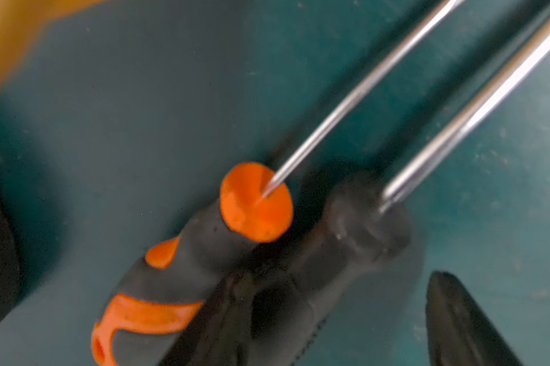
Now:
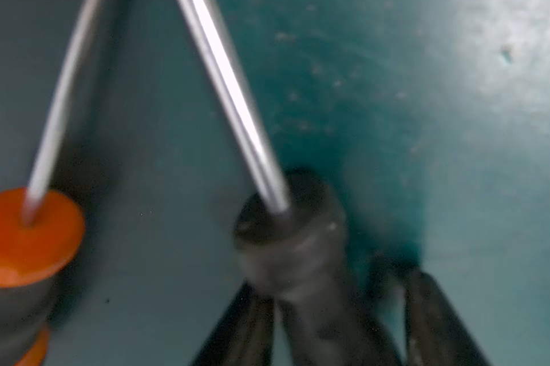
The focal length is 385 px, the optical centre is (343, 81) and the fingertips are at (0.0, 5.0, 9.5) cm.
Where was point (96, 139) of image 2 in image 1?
[331, 160]
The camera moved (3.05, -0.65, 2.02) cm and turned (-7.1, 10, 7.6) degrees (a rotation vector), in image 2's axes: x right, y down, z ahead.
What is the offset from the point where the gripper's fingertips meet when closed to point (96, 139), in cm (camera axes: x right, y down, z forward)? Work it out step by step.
In image 1: (331, 160)
Lens distortion: small
With the camera's turn undone = (331, 160) rotated by (7.1, -10, -7.6) degrees = (271, 118)
Parallax in x = 271 - 96 = 175 px
Pixels from centre = 271 - 343 = -72 px
Depth = (focal length · move right - pixels from centre · move ahead) / parallax = (385 · 3.05 - (-72) · 2.02) / 175 = (1174.25 - (-145.44)) / 175 = 1319.69 / 175 = 7.5 cm
Right of the camera = (x - centre x) · depth / focal length = (96 - 343) · 7.5 / 385 = -4.8 cm
Down from the camera = (y - centre y) · depth / focal length = (139 - 81) · 7.5 / 385 = 1.1 cm
Offset = (right, down, depth) - fingertips = (-4.8, 1.1, 7.5) - (0.0, 5.0, 9.5) = (-4.8, -3.9, -2.0) cm
Would closing now pinch that exact spot? no
